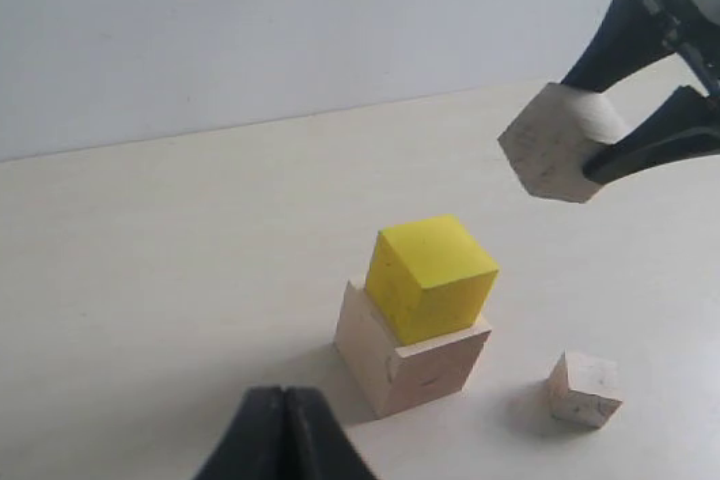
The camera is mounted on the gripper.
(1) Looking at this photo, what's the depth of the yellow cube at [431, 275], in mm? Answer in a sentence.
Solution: From where the picture was taken, the yellow cube at [431, 275] is about 433 millimeters away.
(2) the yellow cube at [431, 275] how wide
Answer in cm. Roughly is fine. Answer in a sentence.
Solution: The width across the yellow cube at [431, 275] works out to 9 centimeters.
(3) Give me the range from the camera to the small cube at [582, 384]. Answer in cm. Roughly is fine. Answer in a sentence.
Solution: The depth of the small cube at [582, 384] is 51 centimeters.
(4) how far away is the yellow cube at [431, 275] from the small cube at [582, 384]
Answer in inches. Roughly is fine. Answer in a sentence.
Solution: Taking depth into account, the small cube at [582, 384] and the yellow cube at [431, 275] are 7 inches apart.
